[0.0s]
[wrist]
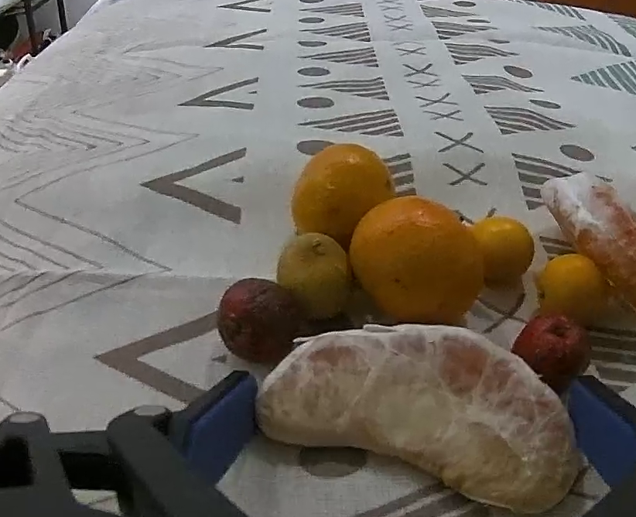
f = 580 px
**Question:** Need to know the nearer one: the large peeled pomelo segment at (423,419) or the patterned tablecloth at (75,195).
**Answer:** the large peeled pomelo segment

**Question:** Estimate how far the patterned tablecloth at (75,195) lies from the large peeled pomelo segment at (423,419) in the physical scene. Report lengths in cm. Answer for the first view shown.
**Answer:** about 17.4 centimeters

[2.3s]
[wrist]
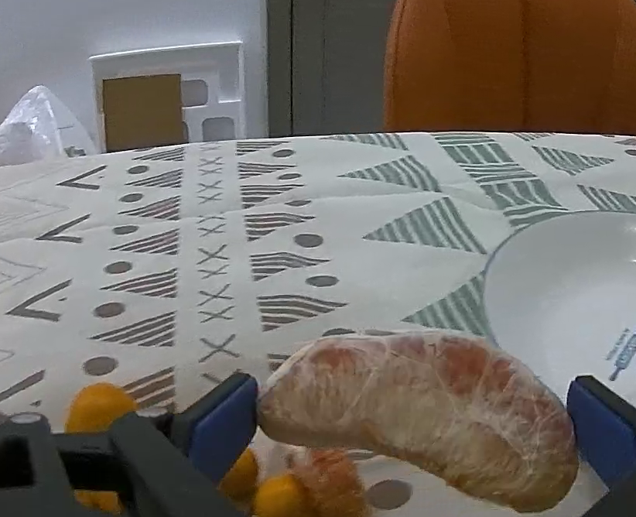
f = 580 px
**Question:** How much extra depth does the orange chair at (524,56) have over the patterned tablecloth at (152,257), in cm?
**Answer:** about 38.4 centimeters

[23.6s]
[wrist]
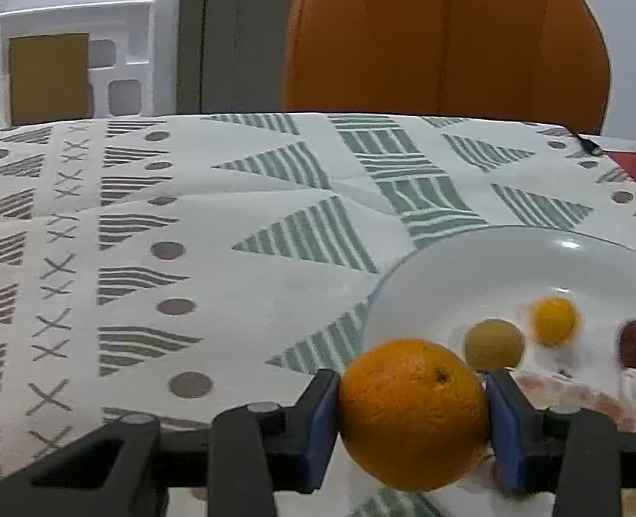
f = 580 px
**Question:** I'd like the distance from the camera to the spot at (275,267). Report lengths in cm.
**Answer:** about 30.2 centimeters

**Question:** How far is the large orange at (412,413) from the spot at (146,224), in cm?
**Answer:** about 23.2 centimeters

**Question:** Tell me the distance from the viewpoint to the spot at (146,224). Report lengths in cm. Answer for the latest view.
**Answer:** about 32.2 centimeters

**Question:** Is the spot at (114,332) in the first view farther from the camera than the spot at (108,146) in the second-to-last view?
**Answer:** no

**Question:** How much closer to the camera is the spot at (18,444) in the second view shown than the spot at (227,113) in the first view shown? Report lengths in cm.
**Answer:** 19.5 centimeters

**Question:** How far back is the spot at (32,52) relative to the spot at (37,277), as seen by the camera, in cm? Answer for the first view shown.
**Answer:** about 131.2 centimeters

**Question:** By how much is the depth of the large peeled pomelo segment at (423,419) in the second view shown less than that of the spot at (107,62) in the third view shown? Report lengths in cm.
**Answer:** 134.6 centimeters

